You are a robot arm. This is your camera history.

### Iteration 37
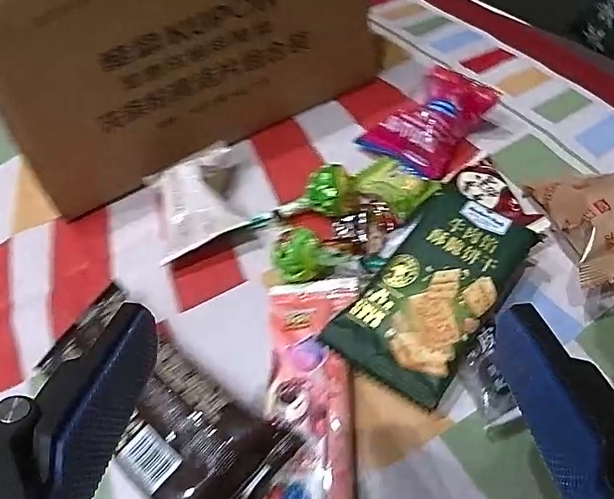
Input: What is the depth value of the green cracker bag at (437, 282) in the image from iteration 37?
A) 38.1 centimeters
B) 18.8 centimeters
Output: B) 18.8 centimeters
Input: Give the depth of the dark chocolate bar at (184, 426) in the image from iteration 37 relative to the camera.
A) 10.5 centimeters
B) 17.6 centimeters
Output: B) 17.6 centimeters

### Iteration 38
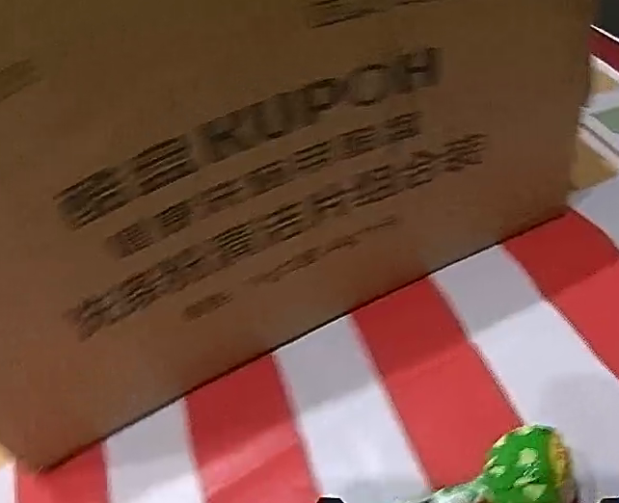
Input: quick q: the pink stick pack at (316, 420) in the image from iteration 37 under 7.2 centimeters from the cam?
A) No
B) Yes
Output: A) No
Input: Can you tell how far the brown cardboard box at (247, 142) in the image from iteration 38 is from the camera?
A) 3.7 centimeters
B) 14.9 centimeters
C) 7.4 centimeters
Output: B) 14.9 centimeters
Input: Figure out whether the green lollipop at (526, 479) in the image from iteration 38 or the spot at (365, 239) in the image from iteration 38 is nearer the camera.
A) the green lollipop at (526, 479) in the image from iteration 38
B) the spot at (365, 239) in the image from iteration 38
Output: A) the green lollipop at (526, 479) in the image from iteration 38
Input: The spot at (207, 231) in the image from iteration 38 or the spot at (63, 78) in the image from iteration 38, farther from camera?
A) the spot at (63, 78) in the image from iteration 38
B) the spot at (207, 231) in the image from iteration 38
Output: B) the spot at (207, 231) in the image from iteration 38
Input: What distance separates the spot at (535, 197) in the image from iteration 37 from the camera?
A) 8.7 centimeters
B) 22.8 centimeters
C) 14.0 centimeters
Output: B) 22.8 centimeters
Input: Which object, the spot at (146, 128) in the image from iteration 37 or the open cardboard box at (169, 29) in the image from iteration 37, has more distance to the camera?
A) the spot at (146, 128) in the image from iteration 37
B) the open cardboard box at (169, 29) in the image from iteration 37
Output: A) the spot at (146, 128) in the image from iteration 37
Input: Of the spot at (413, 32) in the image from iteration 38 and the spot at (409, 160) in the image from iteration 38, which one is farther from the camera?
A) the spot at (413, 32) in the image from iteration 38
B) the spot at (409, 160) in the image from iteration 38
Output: B) the spot at (409, 160) in the image from iteration 38
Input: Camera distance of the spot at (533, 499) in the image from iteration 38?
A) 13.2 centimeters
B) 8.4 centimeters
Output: A) 13.2 centimeters
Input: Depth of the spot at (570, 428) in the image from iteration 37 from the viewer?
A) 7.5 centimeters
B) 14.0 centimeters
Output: A) 7.5 centimeters
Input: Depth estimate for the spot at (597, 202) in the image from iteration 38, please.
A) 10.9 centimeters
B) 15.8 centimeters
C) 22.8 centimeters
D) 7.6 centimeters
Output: C) 22.8 centimeters
